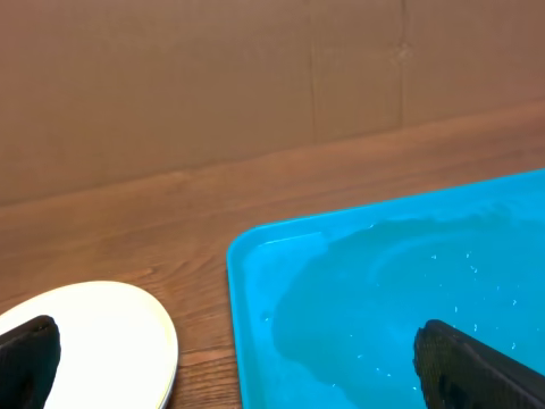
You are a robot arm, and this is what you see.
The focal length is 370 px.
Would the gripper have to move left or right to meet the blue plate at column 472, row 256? right
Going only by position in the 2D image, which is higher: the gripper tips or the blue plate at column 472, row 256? the blue plate at column 472, row 256
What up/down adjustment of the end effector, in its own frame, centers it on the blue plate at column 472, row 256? down: 11.4 centimetres
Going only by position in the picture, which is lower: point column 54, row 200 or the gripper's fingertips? the gripper's fingertips
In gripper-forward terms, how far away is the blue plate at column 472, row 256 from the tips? about 20.6 centimetres
